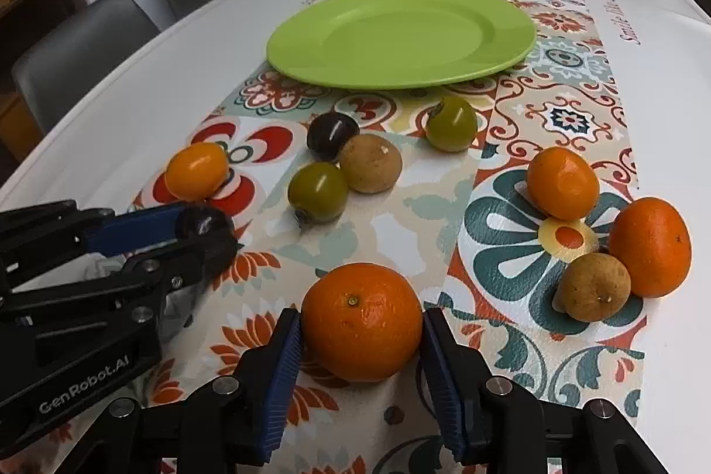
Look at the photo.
Of the plate seen at x=406, y=34 and the big orange seen at x=360, y=317, the more remote from the camera is the plate.
The physical width of the big orange seen at x=360, y=317 comes out to four centimetres.
The photo places the mandarin seen at x=562, y=182 at a depth of thirteen centimetres.
The Euclidean distance from the plate seen at x=406, y=34 to the mandarin seen at x=562, y=182 measures twenty centimetres.
